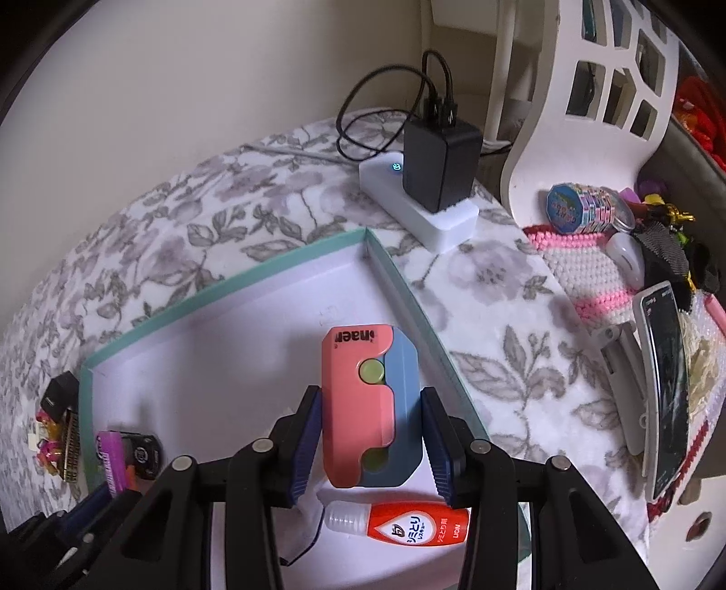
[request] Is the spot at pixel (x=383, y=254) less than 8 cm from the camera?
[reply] No.
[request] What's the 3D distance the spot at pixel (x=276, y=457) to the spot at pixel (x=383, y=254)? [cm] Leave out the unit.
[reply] 13.8
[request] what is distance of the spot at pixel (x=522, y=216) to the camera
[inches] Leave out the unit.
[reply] 9.3
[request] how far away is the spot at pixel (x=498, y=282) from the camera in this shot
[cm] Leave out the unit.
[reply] 19.3
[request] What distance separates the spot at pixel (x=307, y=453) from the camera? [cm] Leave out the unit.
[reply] 8.5
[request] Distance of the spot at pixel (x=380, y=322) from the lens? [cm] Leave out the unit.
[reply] 18.1
